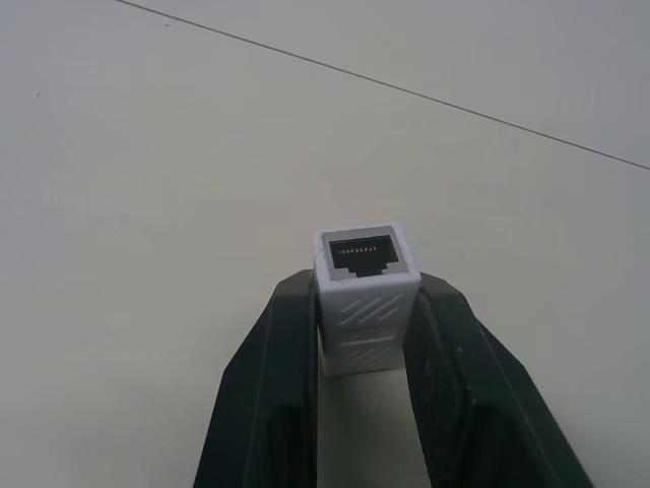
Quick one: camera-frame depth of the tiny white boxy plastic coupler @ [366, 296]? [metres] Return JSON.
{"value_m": 0.081}

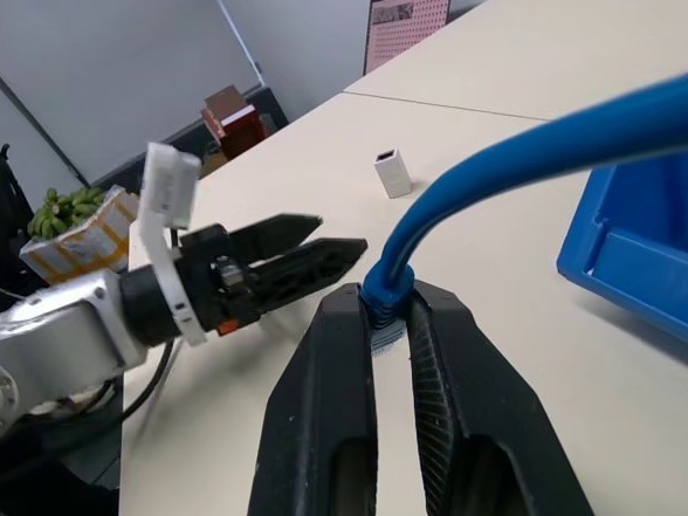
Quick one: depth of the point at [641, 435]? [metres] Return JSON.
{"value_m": 0.171}

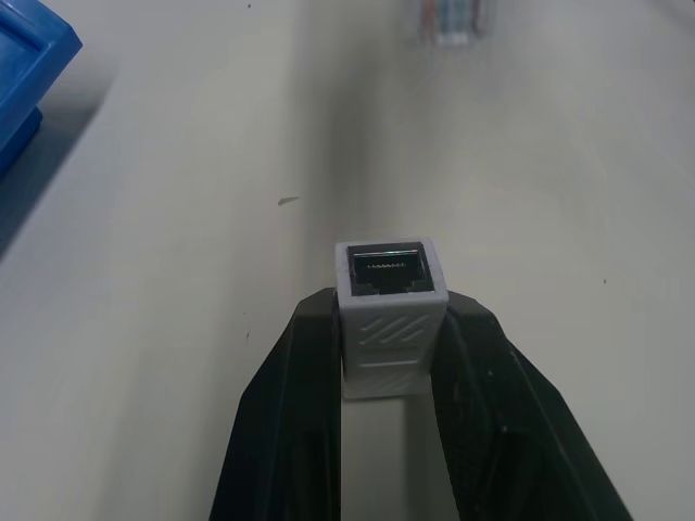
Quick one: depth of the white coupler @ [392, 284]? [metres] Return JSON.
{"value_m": 0.085}

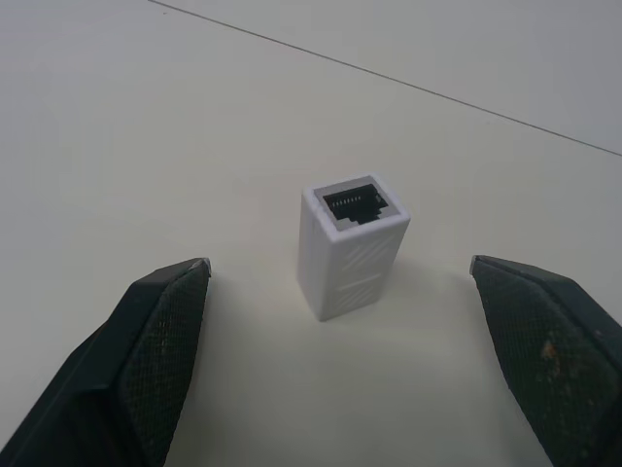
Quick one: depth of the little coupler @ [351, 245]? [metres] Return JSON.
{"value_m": 0.085}

